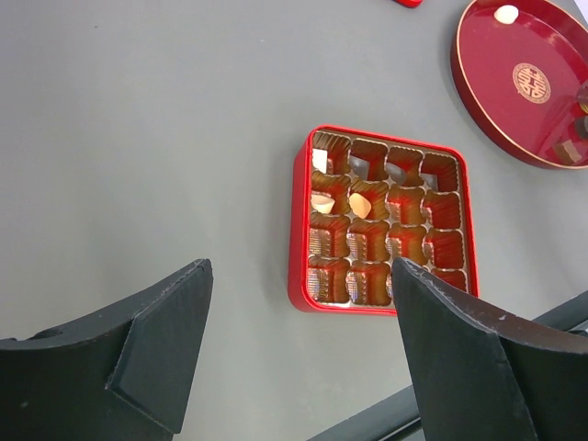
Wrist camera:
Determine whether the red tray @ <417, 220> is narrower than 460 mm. Yes.
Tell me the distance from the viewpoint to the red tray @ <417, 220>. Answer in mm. 393 mm.
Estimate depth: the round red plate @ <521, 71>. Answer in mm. 544 mm.
